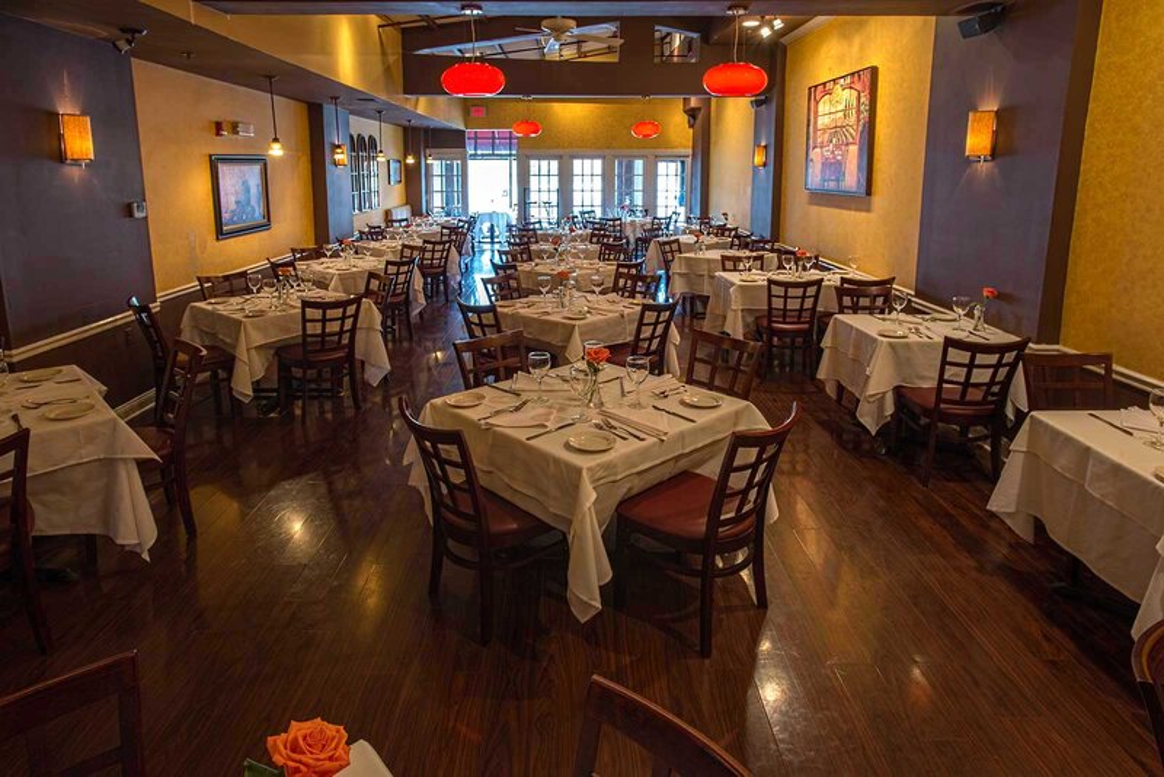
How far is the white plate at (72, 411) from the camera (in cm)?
395.5
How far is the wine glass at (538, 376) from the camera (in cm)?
403.9
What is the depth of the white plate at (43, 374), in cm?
467.6
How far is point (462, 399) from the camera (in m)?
4.004
